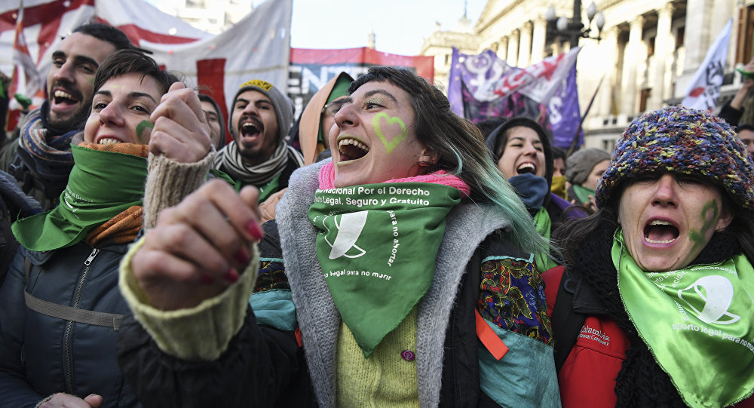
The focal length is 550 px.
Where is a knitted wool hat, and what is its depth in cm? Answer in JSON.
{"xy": [277, 104], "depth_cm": 193.9}
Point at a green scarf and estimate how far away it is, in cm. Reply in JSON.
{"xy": [379, 250], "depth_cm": 94.5}
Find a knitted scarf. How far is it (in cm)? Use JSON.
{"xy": [258, 170], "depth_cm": 184.6}
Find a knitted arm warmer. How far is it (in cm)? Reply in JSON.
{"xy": [195, 320], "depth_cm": 65.4}
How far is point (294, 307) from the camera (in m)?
0.939
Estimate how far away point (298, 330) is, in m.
0.941
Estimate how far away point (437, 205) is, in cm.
97.8
